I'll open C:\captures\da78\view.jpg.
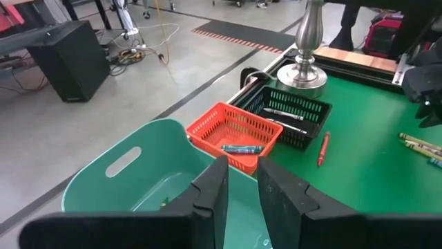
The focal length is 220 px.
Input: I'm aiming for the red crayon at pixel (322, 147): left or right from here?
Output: right
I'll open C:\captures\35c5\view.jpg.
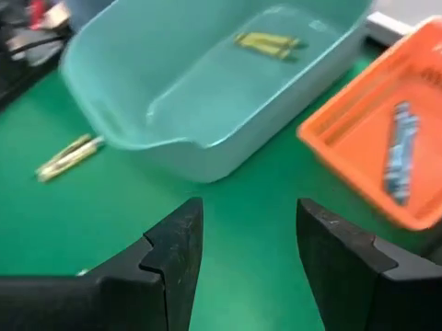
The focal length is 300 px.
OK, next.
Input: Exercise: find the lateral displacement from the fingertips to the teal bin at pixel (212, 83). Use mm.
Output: left 30 millimeters
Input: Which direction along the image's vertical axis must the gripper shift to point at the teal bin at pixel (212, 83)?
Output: up
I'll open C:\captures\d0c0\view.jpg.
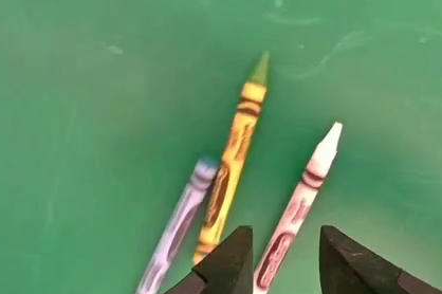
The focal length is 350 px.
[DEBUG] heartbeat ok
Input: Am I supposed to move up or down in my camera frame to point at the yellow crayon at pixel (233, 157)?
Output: up
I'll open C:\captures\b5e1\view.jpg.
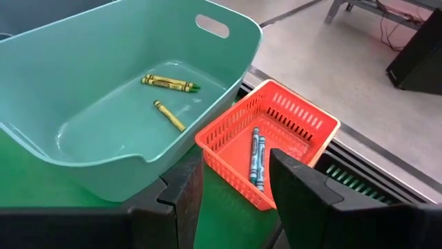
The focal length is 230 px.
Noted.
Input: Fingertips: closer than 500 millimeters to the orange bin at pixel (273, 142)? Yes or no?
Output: yes
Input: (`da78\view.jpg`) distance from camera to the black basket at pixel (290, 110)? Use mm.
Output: 509 millimeters
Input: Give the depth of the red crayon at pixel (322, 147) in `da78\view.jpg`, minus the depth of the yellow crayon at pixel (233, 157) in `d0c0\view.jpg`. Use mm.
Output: 301 millimeters
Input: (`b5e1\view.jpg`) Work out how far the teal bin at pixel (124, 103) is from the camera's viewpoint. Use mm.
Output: 332 millimeters
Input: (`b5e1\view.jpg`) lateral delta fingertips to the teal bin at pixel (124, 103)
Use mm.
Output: left 152 millimeters
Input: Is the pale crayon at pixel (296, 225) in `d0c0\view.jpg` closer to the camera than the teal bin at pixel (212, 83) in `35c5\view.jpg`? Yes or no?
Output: yes
